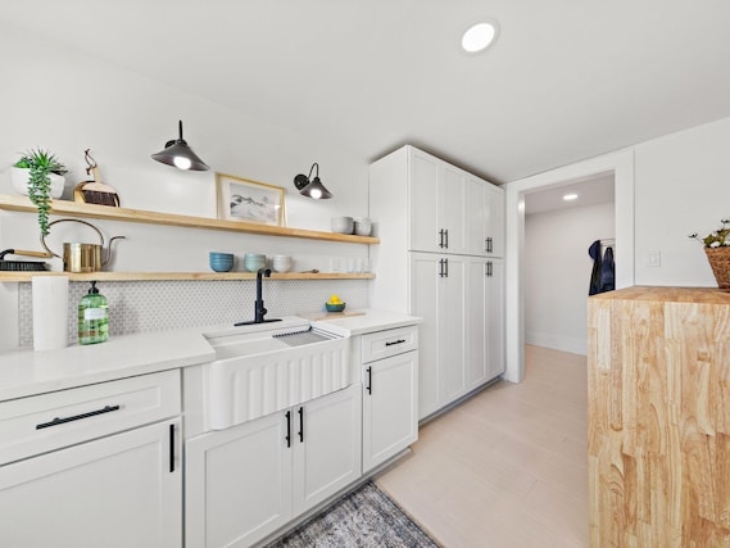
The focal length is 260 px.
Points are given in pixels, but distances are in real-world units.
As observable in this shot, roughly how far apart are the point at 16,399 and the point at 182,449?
0.49 m

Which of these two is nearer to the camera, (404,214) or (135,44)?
(135,44)

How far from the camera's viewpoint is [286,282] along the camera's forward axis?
1952 mm

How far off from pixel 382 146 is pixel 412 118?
419mm

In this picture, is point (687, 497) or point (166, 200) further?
point (166, 200)

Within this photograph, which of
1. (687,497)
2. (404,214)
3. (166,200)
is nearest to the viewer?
(687,497)

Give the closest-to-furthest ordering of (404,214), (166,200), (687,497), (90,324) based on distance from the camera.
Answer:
(687,497)
(90,324)
(166,200)
(404,214)

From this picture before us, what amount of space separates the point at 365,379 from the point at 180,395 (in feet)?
2.86

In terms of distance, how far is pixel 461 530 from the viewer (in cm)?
123

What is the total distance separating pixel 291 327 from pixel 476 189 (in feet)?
7.11

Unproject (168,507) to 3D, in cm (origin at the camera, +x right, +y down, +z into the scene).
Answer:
(-72, 87, 102)

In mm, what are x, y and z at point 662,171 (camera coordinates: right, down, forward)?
(2337, -802, 1835)

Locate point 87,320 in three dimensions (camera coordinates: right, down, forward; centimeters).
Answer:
(-121, 20, 124)

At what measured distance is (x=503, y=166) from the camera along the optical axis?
96.2 inches

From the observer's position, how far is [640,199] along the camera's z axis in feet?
6.35

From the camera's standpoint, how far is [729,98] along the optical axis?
1406 mm

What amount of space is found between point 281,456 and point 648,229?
119 inches

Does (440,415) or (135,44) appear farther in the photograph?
(440,415)

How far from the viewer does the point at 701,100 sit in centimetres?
144

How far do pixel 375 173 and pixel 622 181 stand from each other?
6.91ft

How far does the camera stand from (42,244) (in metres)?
1.29

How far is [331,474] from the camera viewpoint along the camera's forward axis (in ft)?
4.52

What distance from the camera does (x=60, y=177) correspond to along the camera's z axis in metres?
1.28
